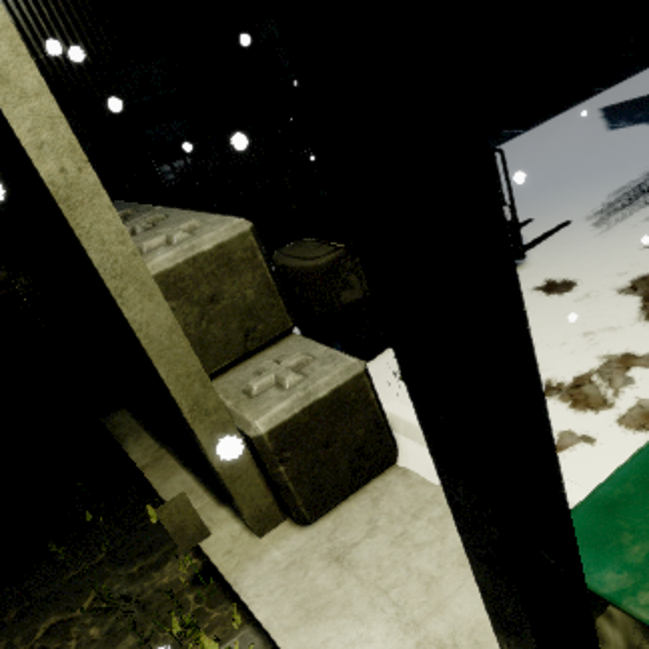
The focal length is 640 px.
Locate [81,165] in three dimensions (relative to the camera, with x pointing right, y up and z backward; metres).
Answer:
(-1.28, 0.82, -3.88)

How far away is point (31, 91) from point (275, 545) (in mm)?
3134

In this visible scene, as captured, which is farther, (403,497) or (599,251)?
(599,251)

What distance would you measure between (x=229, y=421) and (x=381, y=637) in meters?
1.80

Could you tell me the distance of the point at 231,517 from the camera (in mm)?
5184

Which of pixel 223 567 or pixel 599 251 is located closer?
pixel 223 567

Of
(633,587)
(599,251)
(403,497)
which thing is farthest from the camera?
(599,251)

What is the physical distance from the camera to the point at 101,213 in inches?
156

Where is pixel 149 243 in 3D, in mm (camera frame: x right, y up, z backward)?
(-1289, 563, -5275)

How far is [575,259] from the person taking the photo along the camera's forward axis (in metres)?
6.91

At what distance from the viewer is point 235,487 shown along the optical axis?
4.63 meters

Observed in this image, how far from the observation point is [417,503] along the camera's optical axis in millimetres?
4471

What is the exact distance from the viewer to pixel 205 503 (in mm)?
5508

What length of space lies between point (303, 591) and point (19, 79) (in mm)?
3286

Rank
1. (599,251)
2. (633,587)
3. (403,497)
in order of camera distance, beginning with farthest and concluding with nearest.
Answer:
(599,251) > (403,497) > (633,587)

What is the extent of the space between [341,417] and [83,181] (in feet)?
7.04

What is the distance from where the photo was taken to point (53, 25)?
1466 cm

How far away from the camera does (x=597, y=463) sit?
3938 millimetres

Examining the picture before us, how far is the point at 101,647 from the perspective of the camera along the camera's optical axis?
5.10 meters

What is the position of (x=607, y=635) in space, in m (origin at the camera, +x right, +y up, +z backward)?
(0.93, -1.02, -1.87)

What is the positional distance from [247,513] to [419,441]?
1.40 meters

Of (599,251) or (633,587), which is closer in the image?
(633,587)

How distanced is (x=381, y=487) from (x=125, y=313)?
7.13ft
